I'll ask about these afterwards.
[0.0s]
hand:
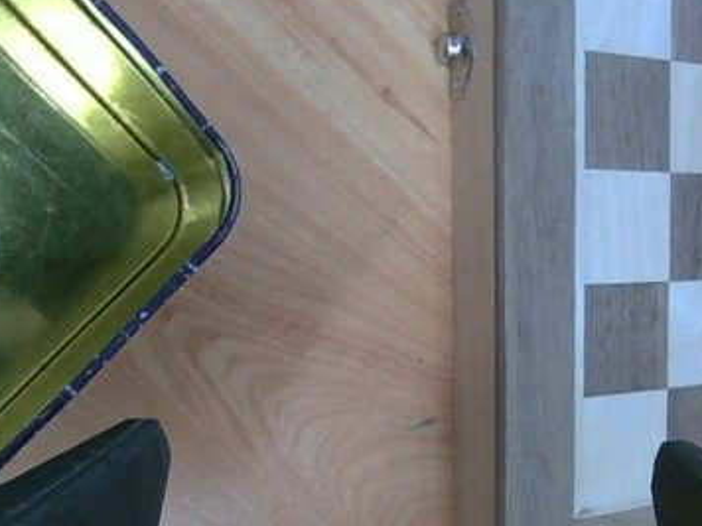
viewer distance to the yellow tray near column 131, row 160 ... 202 millimetres
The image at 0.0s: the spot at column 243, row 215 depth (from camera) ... 215 millimetres
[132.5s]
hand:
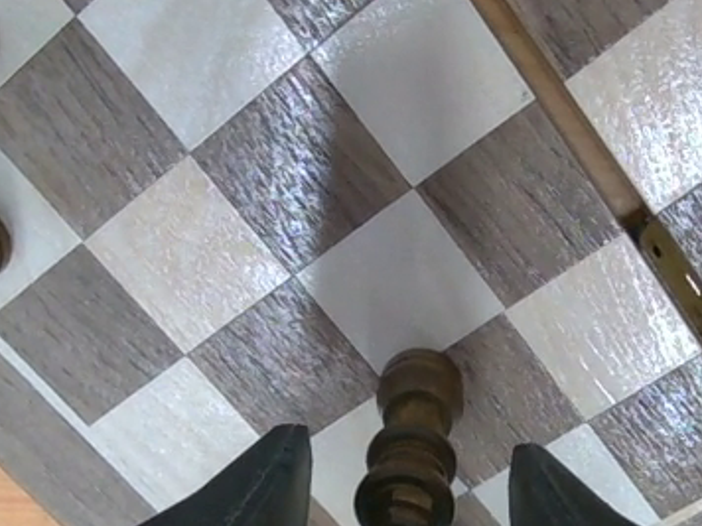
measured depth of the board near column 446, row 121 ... 158 millimetres
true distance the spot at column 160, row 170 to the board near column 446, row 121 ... 55 millimetres
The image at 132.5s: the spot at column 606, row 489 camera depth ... 179 millimetres
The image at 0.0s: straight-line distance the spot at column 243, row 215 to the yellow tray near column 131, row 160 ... 30 millimetres
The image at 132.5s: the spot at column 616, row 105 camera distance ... 154 millimetres
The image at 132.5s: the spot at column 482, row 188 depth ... 162 millimetres
